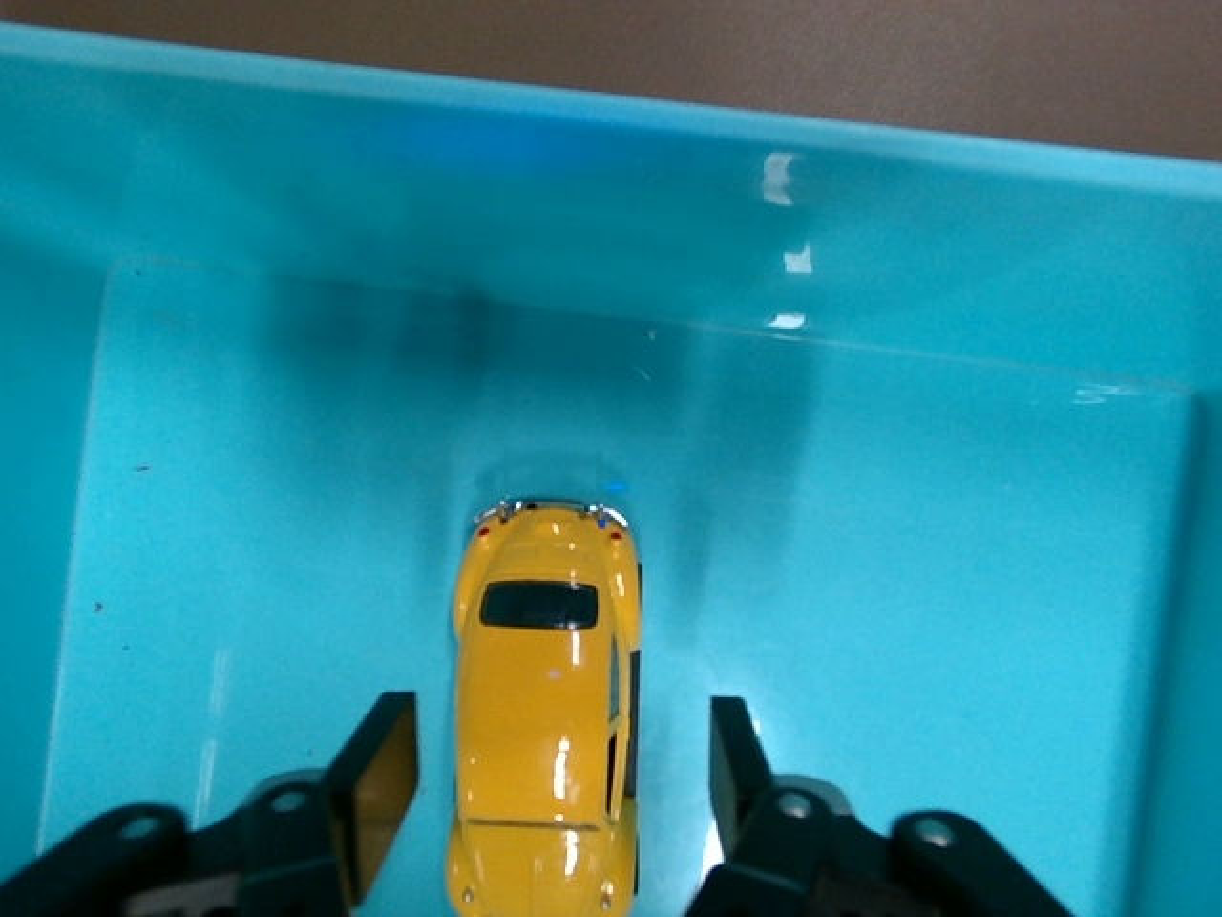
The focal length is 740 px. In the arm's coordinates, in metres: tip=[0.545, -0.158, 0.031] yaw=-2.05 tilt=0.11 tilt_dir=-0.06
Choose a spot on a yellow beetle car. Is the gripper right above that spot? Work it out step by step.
Yellow beetle car: pixel (545, 728)
Going straight down, the gripper lands at: (566, 730)
Offset right in the image ≈ -0.003 m
Offset up in the image ≈ 0.002 m
Image right, in the arm's axes = (cos(yaw), sin(yaw)) = (cos(-2.05), sin(-2.05)) = (-0.461, -0.887)
Image up, in the arm's axes = (-sin(yaw), cos(yaw)) = (0.887, -0.461)
Move = offset right × image right + offset up × image up = -0.003 × (-0.461, -0.887) + 0.002 × (0.887, -0.461) = (0.003, 0.002) m
New position = tip + move = (0.545, -0.158) + (0.003, 0.002) = (0.548, -0.156) m
Length of the move = √(0.003² + 0.002²) = 0.004 m
Lined up (within 0.02 m)? 0.004 < 0.02, so yes
